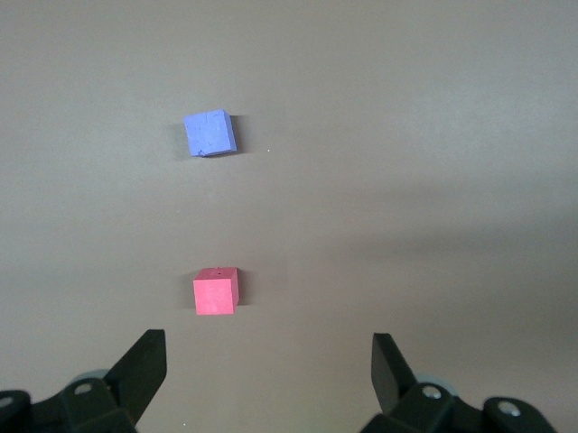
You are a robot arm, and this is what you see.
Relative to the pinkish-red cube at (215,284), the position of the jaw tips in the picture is lower.
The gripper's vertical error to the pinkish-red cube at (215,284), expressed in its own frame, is 72 millimetres down.
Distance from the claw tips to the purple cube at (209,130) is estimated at 413 millimetres.
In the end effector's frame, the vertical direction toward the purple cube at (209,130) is up.
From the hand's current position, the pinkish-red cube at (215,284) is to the left.
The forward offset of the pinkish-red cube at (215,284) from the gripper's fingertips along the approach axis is 380 millimetres.
